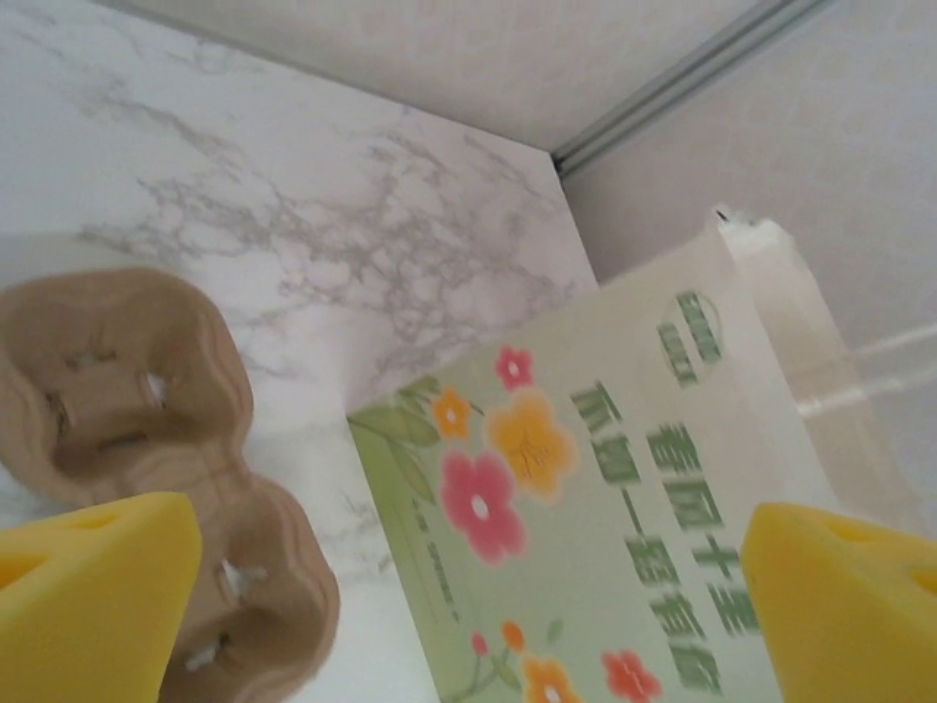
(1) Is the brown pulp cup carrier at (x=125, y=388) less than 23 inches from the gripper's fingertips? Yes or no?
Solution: Yes.
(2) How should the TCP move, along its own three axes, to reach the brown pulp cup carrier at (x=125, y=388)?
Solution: Left by 7.0 inches, then down by 3.5 inches, then forward by 6.7 inches.
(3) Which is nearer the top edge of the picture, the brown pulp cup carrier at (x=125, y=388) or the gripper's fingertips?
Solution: The brown pulp cup carrier at (x=125, y=388).
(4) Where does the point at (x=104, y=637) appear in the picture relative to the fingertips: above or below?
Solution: Below.
